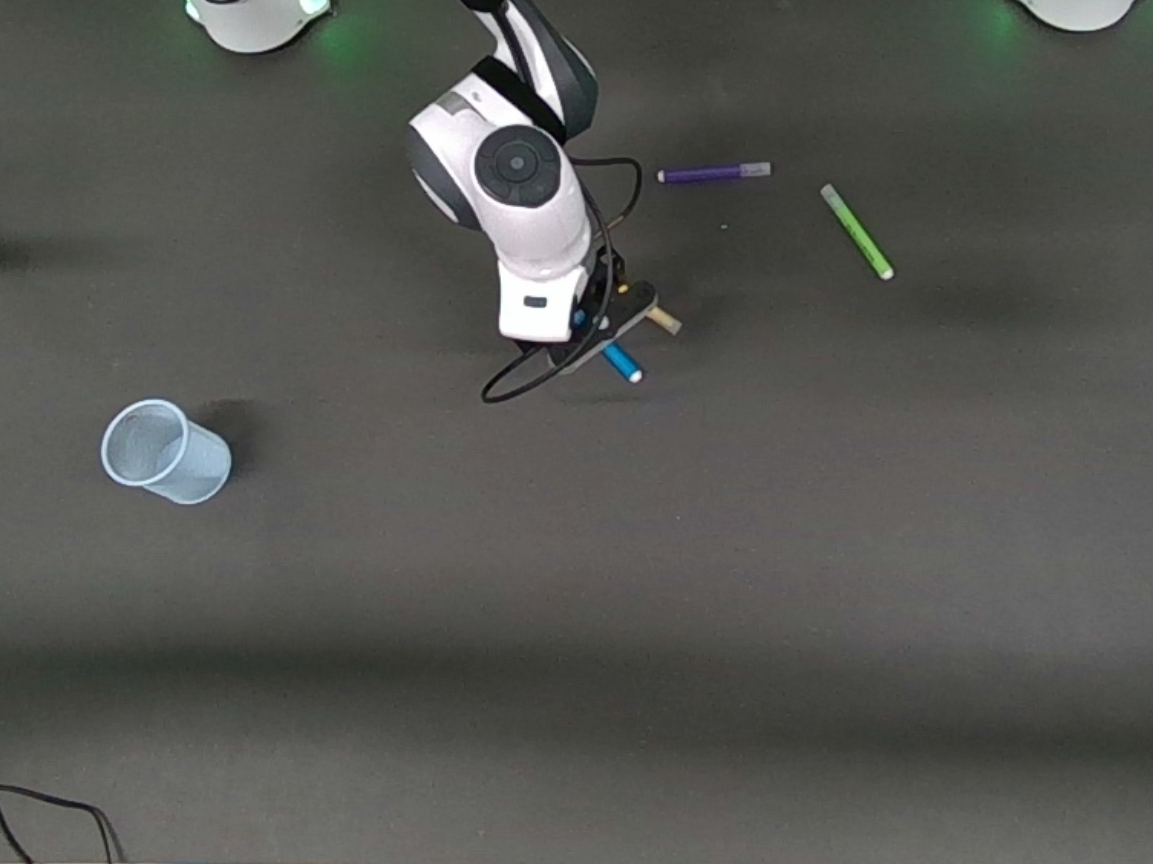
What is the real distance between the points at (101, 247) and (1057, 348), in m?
1.100
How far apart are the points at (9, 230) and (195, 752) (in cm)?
66.0
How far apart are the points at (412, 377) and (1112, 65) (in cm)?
91.0
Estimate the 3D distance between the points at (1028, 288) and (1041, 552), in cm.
28.8
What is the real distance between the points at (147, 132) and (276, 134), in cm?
16.3
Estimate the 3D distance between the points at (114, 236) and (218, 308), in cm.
17.0
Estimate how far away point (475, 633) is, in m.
1.011
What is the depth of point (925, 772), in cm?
94.9
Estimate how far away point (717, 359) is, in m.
1.100
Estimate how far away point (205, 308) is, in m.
1.148
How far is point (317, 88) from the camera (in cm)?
124.5
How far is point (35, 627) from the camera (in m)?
1.026
